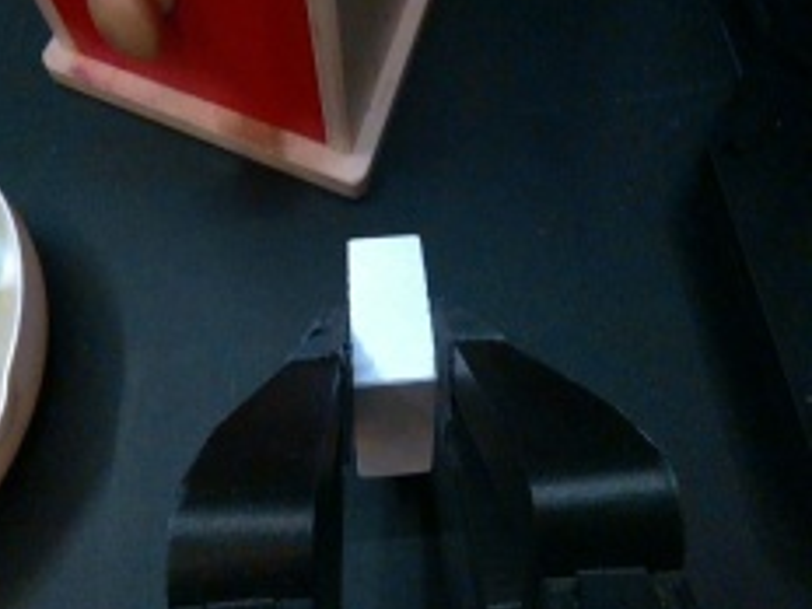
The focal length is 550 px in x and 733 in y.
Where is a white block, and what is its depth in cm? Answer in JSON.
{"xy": [393, 348], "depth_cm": 12.2}
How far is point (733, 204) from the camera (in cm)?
18.0
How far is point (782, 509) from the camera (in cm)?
16.0
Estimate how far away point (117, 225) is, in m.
0.21
